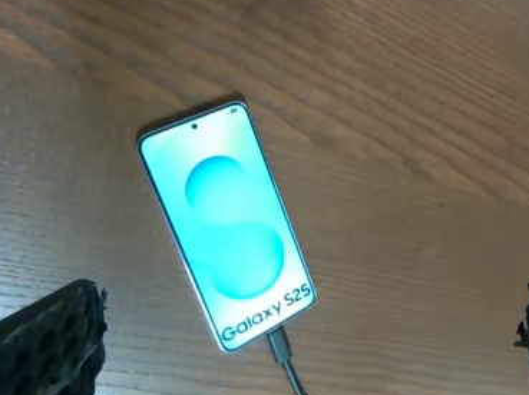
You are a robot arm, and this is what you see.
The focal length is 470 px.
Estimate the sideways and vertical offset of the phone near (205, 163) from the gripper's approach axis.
0.064m left; 0.060m down.
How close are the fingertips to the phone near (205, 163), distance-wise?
Approximately 0.195m.
